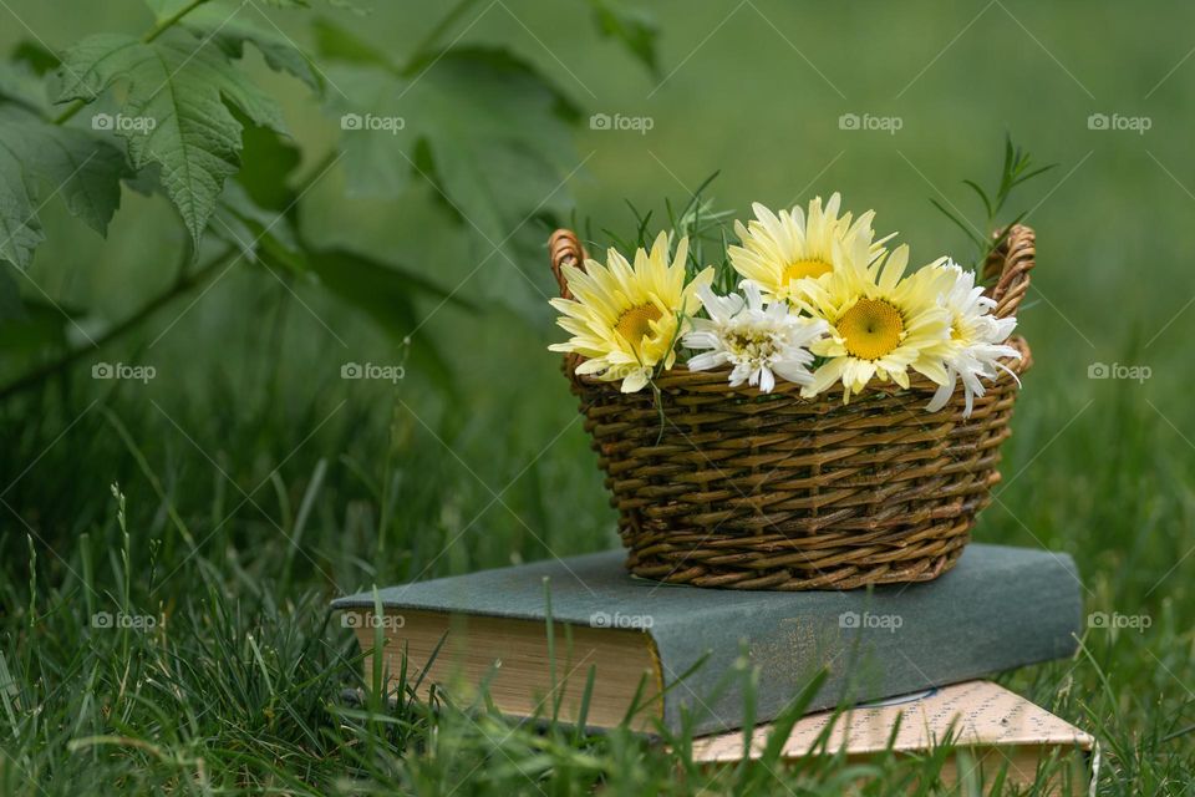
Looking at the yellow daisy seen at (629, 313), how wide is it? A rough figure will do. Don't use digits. Fifty-two millimetres
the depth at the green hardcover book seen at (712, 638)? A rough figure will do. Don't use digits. Six hundred ninety millimetres
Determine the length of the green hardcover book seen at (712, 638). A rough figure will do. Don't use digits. Two hundred forty millimetres
